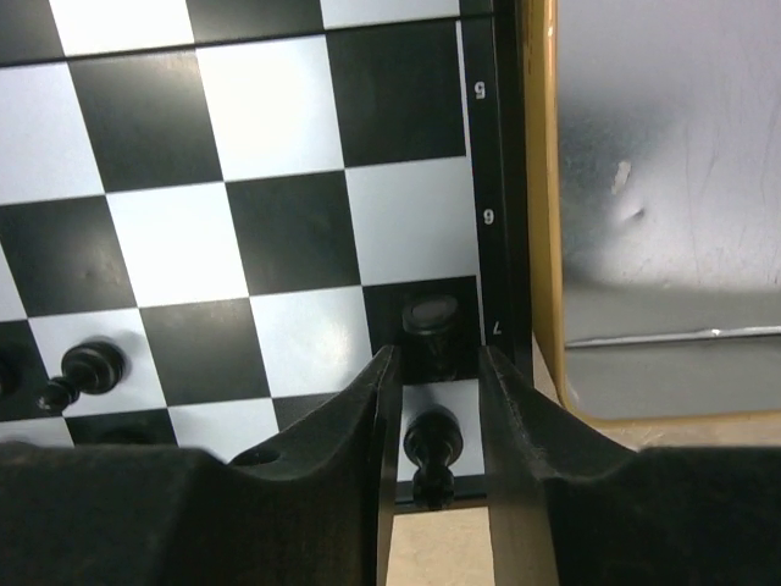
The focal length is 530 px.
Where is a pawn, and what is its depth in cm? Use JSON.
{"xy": [92, 360], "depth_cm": 14.6}
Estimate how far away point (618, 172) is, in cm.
15.0
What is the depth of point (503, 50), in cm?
12.9
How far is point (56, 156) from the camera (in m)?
0.134
